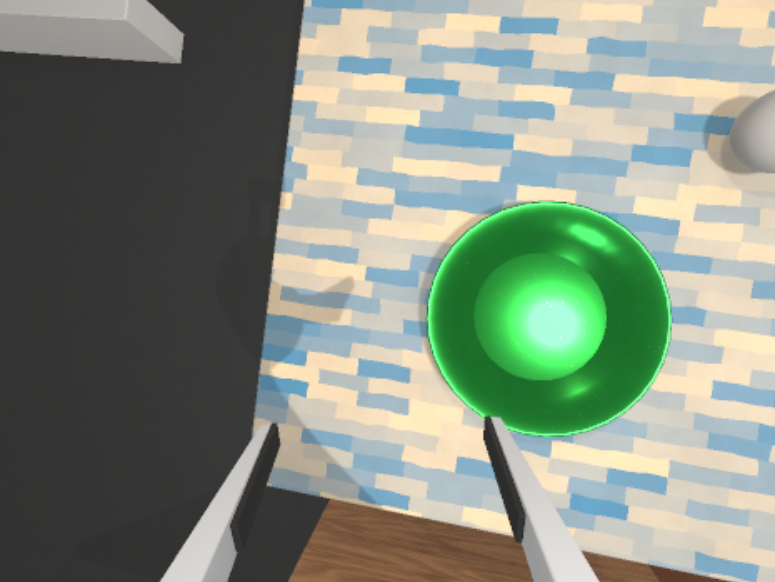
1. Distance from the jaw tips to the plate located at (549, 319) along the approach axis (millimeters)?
229 millimeters
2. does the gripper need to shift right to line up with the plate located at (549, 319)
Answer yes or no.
Yes
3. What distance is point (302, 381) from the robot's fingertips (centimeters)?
30.1 centimeters
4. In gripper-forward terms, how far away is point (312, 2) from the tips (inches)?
14.7 inches
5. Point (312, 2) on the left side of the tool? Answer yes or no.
Yes
